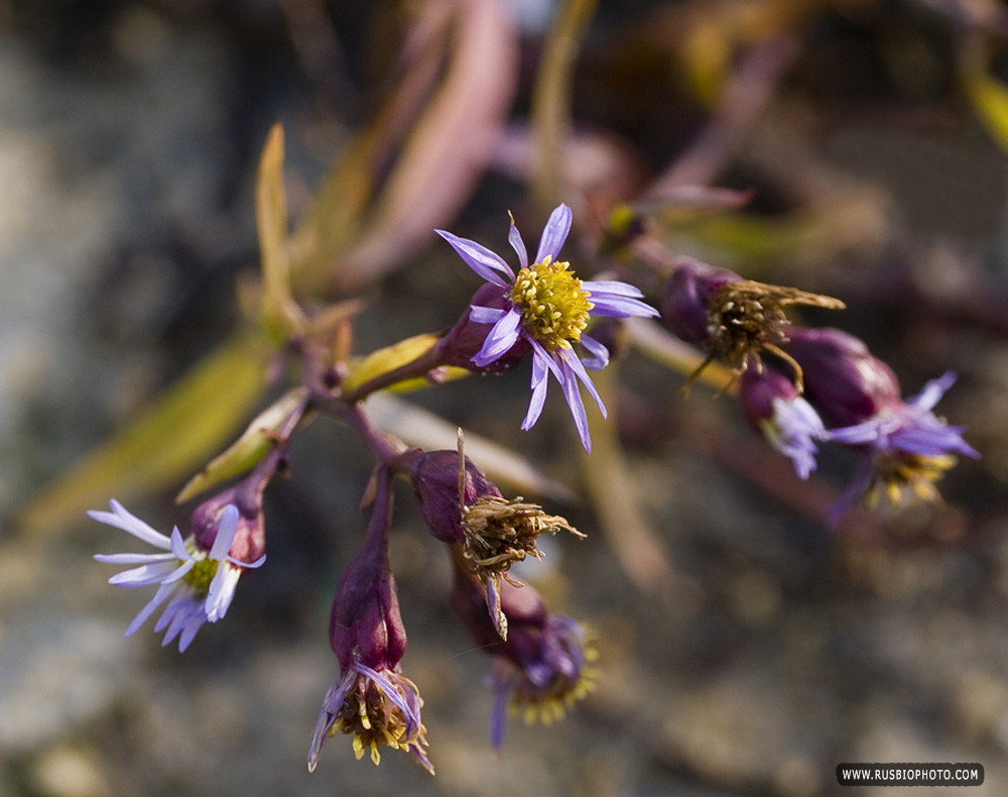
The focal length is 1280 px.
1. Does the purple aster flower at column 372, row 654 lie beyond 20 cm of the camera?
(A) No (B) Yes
A
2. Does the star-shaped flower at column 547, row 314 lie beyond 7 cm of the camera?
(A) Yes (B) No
A
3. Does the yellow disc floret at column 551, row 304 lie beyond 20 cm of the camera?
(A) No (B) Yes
A
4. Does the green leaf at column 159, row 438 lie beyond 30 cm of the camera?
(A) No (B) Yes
A
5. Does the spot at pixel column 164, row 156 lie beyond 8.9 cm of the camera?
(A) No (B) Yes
B
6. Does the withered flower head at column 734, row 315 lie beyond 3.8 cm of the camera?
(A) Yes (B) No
A
